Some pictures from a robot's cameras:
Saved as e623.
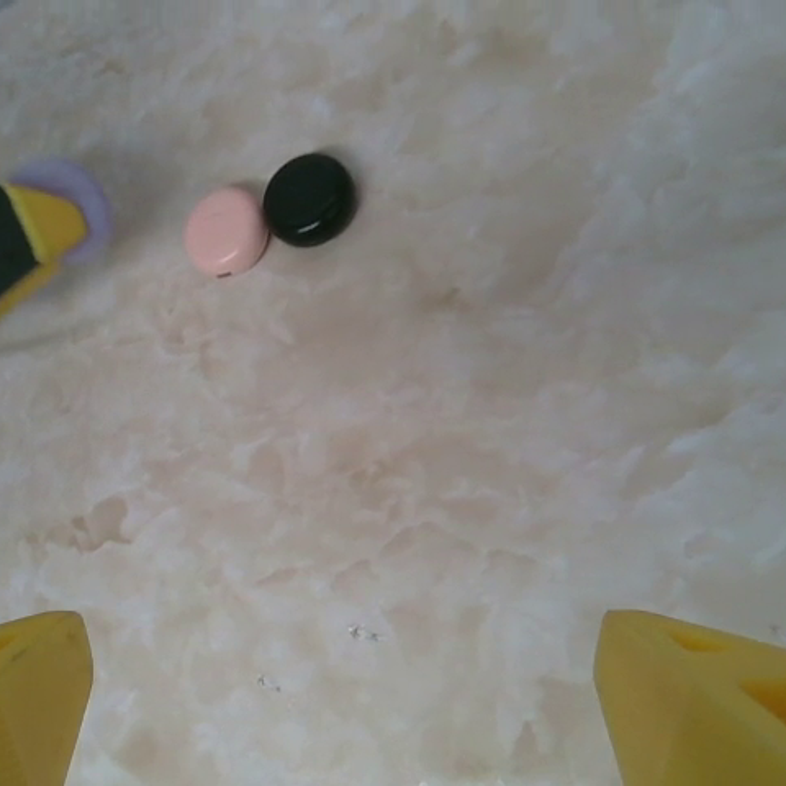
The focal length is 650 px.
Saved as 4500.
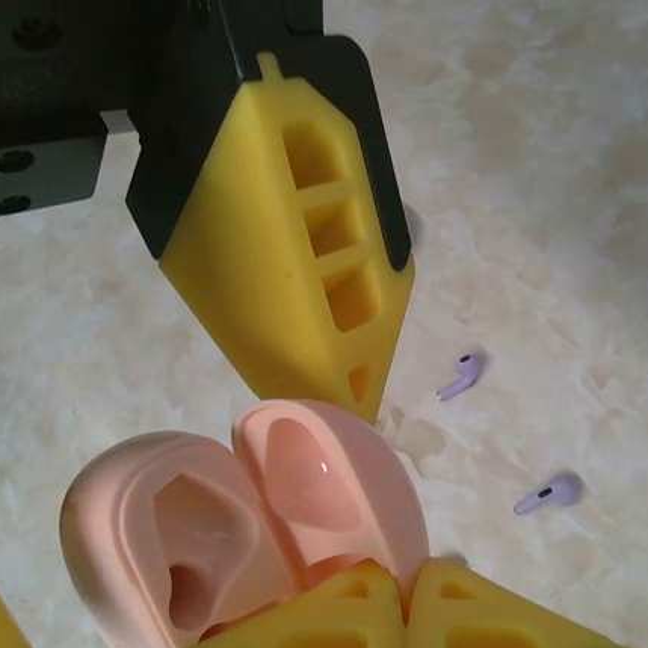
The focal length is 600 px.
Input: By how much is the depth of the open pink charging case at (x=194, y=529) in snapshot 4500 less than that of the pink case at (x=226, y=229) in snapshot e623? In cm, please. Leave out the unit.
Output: 25.0
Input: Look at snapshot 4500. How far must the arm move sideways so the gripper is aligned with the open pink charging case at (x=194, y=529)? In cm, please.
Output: left 3.1
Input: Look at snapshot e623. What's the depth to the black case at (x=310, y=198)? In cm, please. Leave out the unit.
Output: 31.7
